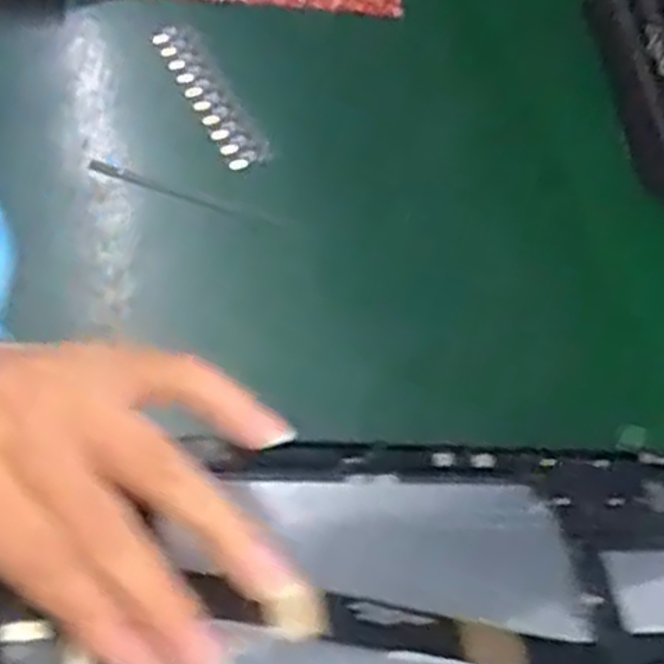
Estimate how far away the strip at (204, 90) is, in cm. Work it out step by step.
Edges: (163, 27), (255, 166)
Actual span ≈ 8.1 cm
Apparent span = sqrt((255 - 163)^2 + (166 - 27)^2) = 167 px
Focal length ≈ 980 px
Distance = focal length * actual span / apparent span = 980 * 8.1 / 167 = 47.5 cm
